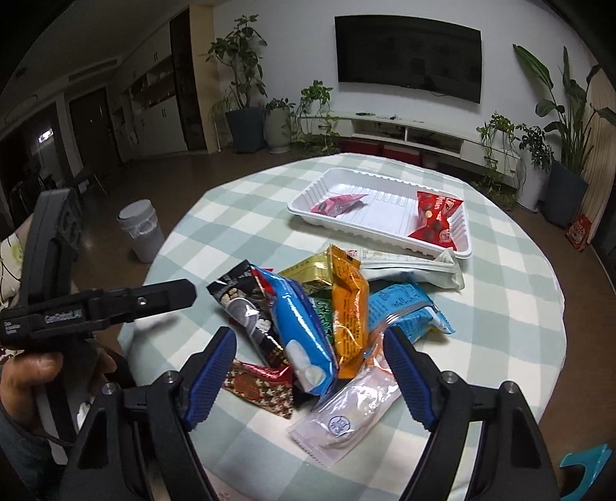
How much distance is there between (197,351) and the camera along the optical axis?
0.692 feet

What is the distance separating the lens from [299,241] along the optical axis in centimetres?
33.6

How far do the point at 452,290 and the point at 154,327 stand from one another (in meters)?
0.36

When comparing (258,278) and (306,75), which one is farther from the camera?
(306,75)

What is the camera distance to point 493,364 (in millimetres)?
171

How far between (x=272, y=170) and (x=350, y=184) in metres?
0.22

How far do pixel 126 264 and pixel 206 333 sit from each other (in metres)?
1.36

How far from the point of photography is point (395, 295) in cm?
21.1

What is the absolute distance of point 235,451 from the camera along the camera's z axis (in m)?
0.14

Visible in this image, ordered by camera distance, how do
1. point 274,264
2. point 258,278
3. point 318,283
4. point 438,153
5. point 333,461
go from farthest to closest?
point 438,153
point 274,264
point 318,283
point 258,278
point 333,461

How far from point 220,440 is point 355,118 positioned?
225.2cm

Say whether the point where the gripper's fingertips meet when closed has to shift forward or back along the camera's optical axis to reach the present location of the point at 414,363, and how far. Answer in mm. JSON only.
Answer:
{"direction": "back", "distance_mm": 49}

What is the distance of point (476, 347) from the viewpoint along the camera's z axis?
0.19 metres

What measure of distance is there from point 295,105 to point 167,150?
2.40 m

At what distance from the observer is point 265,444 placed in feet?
0.46

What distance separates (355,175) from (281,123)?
206.7 centimetres

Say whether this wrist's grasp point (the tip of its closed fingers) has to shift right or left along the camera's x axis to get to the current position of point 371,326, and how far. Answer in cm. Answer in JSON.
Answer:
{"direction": "right", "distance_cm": 5.1}

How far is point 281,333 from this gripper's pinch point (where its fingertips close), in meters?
0.04

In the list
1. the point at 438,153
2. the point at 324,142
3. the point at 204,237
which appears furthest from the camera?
the point at 324,142

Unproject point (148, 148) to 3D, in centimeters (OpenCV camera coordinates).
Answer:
(-294.8, -219.8, 318.9)

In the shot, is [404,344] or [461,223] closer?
[404,344]

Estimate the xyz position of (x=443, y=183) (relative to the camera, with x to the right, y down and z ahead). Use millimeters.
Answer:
(323, -202, 476)

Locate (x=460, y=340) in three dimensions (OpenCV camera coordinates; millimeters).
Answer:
(157, 76, 200)

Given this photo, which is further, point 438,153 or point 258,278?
point 438,153

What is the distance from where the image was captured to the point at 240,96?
2128 mm

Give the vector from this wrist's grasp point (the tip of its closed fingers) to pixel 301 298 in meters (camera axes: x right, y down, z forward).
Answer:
(-0.006, -0.014, 0.044)

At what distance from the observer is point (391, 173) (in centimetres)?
50.9
